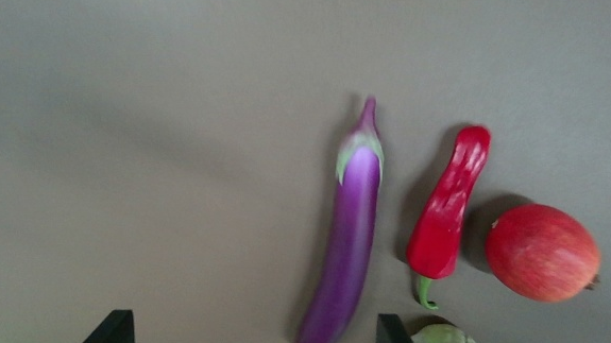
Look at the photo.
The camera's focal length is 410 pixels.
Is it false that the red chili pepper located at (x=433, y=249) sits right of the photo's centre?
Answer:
no
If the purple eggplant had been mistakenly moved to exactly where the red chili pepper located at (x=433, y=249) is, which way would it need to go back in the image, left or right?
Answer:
left
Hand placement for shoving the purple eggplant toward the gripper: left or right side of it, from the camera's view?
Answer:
right
